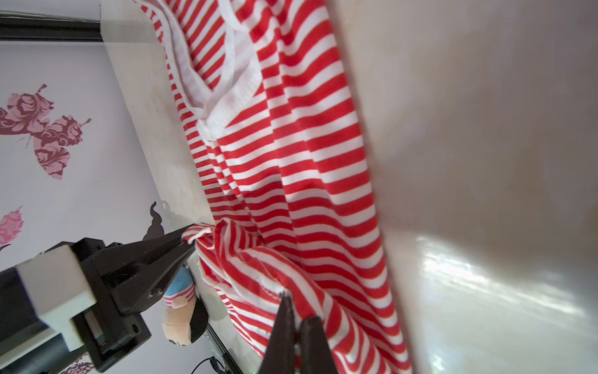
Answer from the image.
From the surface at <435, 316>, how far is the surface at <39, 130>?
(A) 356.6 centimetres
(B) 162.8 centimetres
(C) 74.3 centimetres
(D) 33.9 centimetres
(C)
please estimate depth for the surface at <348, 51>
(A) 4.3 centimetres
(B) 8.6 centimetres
(B)
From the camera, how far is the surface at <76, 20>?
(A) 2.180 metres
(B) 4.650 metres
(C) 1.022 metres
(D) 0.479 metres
(D)
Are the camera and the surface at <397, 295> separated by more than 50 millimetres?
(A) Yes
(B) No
(A)
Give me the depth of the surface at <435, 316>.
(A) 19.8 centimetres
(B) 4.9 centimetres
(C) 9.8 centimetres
(C)
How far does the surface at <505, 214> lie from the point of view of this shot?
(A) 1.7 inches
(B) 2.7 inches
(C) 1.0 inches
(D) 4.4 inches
(B)
